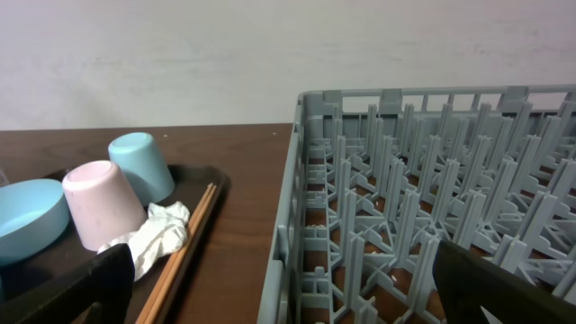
Which side of the gripper jaws is the black tray @ (24,274) on in the image, right or left? left
So in this shot, is the light-blue cup @ (135,153) right or left of the black tray @ (24,274)? right
In this image, would the light-blue cup @ (135,153) be right or left of the light-blue bowl @ (39,220)? right
Given the black tray @ (24,274), is the light-blue bowl @ (39,220) down or up from it in the picture? up
What lateral direction in this image must the pale pink cup @ (106,211) travel to become aligned with the gripper? right
Up or down in the image: which way must the light-blue bowl @ (39,220) move to reach the light-blue cup @ (135,153)? up
To head to the pale pink cup @ (106,211), should the light-blue cup @ (135,153) move down or up in the image? down
